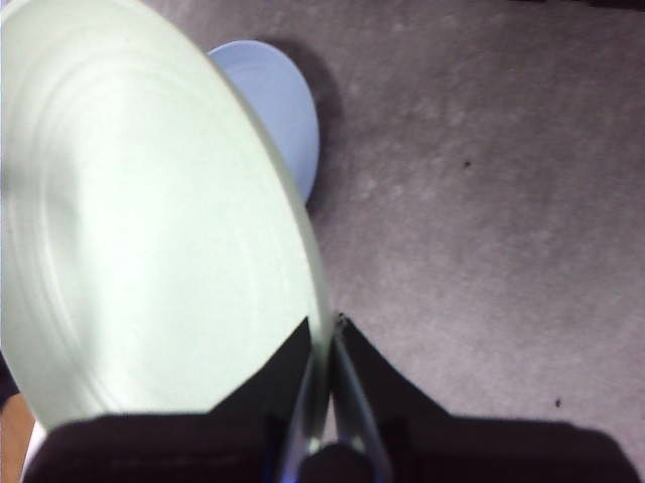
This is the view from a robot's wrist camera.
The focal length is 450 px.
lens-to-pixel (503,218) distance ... 306 millimeters
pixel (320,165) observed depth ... 386 millimeters
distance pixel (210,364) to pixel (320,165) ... 243 millimeters
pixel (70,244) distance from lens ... 209 millimeters
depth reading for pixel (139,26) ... 143 millimeters
